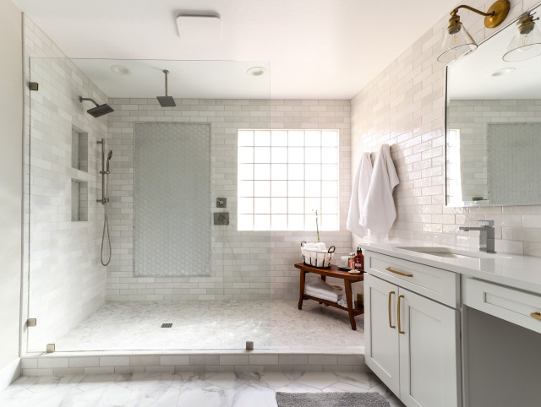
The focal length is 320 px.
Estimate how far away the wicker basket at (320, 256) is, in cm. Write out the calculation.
Edges: (300, 248), (335, 248)
Physical span ≈ 37.7 cm
Span in pixels = 335 − 300 = 35 px
Distance from the camera = focal length × physical span ÷ span in pixels = 320 × 37.7 ÷ 35 = 344.7 cm
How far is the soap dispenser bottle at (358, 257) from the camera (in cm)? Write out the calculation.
Edges: (358, 247), (358, 270)
Physical span ≈ 24.2 cm
Span in pixels = 270 − 247 = 23 px
Distance from the camera = focal length × physical span ÷ span in pixels = 320 × 24.2 ÷ 23 = 336.7 cm
